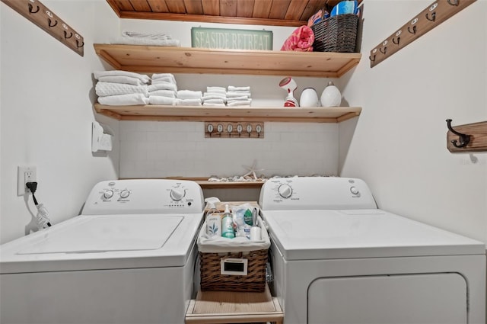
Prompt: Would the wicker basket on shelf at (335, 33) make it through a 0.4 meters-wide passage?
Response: yes

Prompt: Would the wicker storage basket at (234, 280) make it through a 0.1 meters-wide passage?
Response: no

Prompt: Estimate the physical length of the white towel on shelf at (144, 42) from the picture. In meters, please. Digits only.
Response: 0.410

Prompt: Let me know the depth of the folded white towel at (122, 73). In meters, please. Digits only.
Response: 1.589

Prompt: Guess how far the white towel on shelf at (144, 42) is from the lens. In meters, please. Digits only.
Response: 1.621

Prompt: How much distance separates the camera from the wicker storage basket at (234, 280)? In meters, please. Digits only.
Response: 1.107

